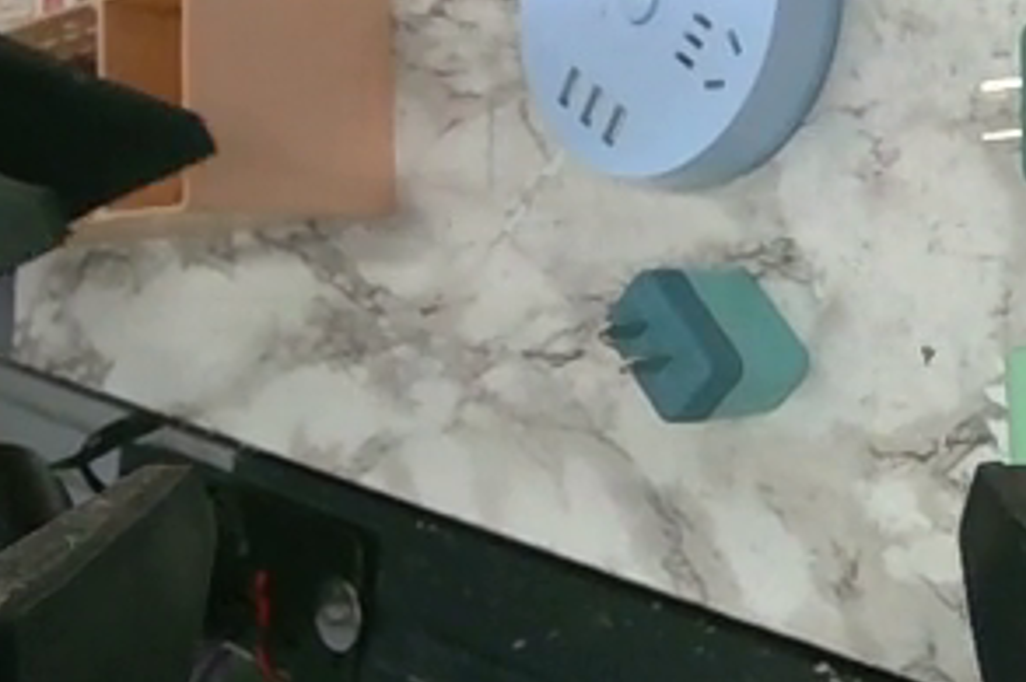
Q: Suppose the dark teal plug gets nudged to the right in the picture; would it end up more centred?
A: No
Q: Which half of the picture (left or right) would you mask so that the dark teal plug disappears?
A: Right
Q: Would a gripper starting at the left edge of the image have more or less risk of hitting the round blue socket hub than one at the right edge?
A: Less
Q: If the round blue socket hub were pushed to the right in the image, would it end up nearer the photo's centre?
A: No
